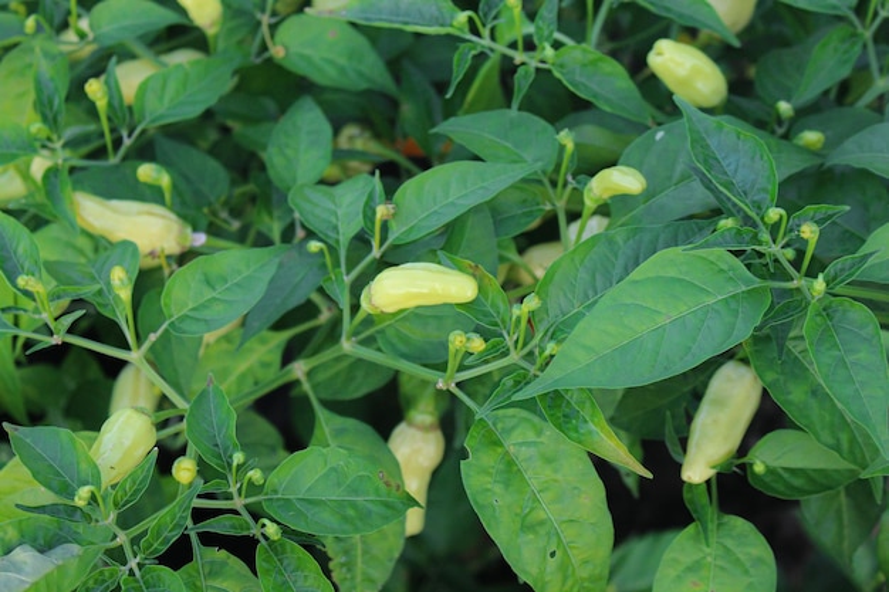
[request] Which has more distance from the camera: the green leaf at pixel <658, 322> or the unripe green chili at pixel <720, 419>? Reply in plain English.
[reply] Seen from the camera, of the unripe green chili at pixel <720, 419> and the green leaf at pixel <658, 322> the further one is the unripe green chili.
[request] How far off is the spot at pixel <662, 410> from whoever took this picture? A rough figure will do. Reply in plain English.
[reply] In this image, the depth of the spot at pixel <662, 410> is roughly 624 mm.
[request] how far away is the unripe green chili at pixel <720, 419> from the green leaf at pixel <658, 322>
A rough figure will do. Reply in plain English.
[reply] A straight line from the green leaf at pixel <658, 322> to the unripe green chili at pixel <720, 419> would be 98 mm long.
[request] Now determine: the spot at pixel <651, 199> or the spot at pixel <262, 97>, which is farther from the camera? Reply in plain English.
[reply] Comparing the spot at pixel <651, 199> with the spot at pixel <262, 97>, the object at greater depth is the spot at pixel <262, 97>.
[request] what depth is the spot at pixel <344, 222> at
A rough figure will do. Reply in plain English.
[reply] The camera is separated from the spot at pixel <344, 222> by 597 mm.
